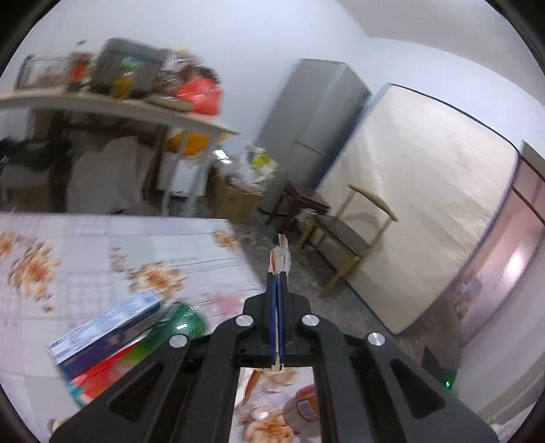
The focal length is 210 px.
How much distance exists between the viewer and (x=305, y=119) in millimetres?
1638

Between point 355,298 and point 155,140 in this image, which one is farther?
point 355,298

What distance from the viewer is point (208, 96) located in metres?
0.74

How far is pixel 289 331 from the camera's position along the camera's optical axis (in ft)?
0.24

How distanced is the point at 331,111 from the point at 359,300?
1.65 metres

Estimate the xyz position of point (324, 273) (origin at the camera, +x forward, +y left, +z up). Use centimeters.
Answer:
(163.6, -42.2, -35.8)

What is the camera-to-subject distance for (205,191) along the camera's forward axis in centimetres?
168.0

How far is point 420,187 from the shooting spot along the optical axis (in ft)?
4.29

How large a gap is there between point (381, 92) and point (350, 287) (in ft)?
6.17

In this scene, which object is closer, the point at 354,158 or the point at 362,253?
the point at 362,253

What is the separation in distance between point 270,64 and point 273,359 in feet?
7.56

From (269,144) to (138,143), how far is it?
129.0 centimetres

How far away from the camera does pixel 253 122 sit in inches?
78.98

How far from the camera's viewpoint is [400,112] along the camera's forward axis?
142.5 centimetres

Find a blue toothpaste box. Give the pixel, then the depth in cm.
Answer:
[106,334], 17.2 cm

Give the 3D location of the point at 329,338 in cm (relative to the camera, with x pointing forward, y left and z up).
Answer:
(6.3, -2.0, -3.8)

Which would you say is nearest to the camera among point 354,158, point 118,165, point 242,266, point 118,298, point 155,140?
point 118,298

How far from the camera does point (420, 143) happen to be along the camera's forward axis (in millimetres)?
1304
